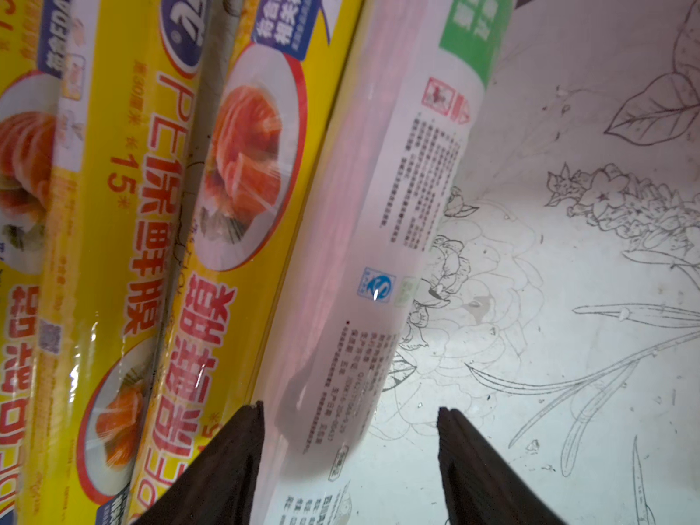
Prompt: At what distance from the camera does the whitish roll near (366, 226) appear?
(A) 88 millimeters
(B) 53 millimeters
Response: A

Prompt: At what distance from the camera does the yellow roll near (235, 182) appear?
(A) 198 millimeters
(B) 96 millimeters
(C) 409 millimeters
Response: B

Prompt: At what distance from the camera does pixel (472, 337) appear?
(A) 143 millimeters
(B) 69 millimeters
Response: A

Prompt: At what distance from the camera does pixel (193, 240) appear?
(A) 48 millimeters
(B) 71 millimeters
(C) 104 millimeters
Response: C

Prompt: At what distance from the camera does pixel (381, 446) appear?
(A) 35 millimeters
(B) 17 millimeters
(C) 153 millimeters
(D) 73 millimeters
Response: C

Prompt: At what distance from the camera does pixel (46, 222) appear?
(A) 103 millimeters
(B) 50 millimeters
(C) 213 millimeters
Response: A

